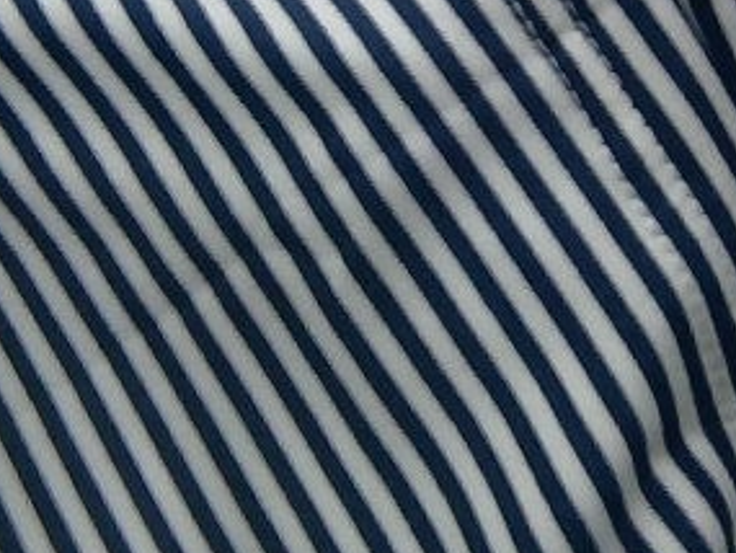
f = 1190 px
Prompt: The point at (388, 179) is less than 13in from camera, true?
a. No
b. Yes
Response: b.

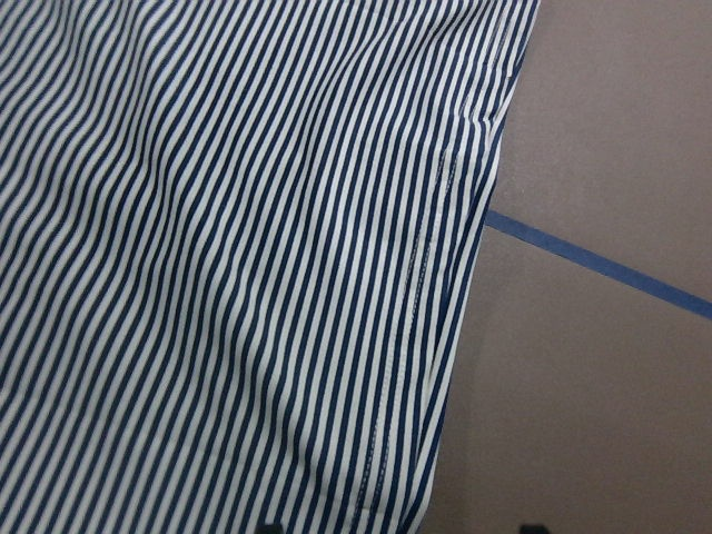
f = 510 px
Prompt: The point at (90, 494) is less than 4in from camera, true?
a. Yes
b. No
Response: b.

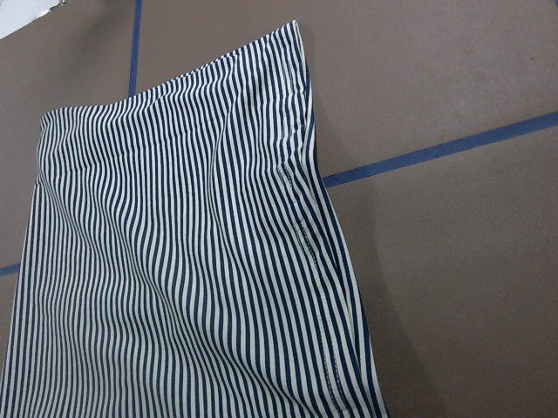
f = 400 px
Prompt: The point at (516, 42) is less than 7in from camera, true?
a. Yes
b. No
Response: b.

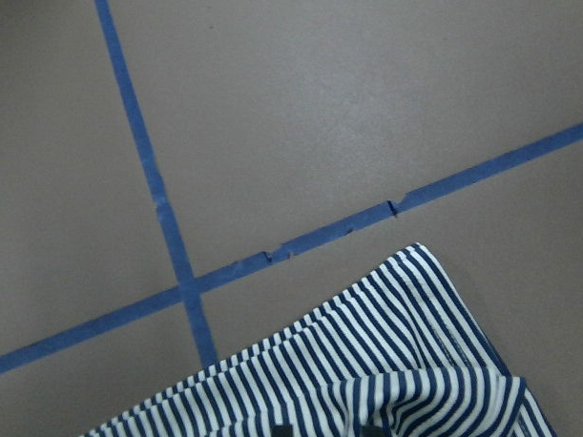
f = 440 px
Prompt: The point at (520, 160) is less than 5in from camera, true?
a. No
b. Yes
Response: a.

